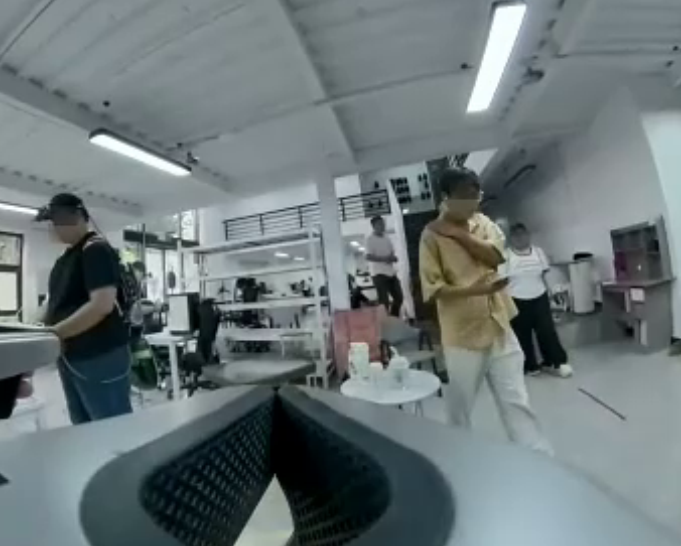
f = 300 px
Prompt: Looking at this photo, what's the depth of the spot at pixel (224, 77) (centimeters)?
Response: 216.6 centimeters

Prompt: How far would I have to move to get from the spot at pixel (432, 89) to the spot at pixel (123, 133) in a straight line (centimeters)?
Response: 332.2 centimeters

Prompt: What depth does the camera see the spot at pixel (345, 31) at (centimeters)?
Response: 189.8 centimeters

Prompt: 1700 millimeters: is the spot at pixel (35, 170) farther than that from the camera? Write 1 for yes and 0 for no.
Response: 1

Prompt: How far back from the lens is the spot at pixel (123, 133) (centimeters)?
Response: 255.0 centimeters

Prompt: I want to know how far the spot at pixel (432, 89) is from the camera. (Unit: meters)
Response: 2.888 meters

